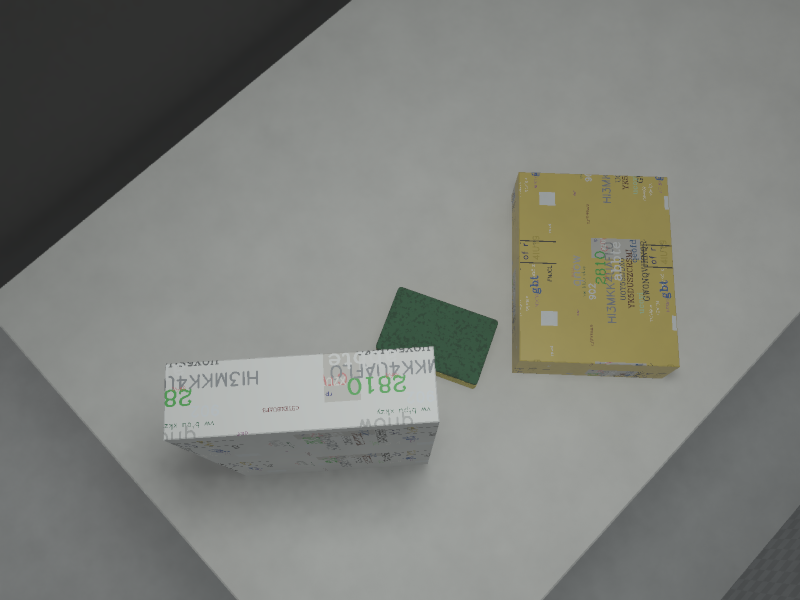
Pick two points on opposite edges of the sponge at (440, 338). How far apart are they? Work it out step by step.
Physical span ≈ 11.3 cm
Edges: (386, 319), (486, 355)
Span in the image = √((486 − 386)² + (355 − 319)²) = 106 px
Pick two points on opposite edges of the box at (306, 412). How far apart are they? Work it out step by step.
Physical span ≈ 18.9 cm
Edges: (164, 422), (437, 404)
Span in the image = √((437 − 164)² + (422 − 404)²) = 274 px
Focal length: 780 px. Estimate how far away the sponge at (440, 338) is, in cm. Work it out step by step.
Distance from the camera = focal length × physical span ÷ span in the image = 780 × 11.3 ÷ 106 = 83.2 cm
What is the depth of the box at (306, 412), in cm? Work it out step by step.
Distance from the camera = focal length × physical span ÷ span in the image = 780 × 18.9 ÷ 274 = 53.8 cm
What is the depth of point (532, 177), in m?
0.855
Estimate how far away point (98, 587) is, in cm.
144.6
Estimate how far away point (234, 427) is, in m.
0.538
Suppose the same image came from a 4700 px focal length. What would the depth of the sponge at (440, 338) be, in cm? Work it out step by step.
Distance from the camera = focal length × physical span ÷ span in the image = 4700 × 11.3 ÷ 106 = 501.0 cm
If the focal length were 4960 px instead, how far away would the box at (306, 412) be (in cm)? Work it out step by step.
Distance from the camera = focal length × physical span ÷ span in the image = 4960 × 18.9 ÷ 274 = 342.1 cm
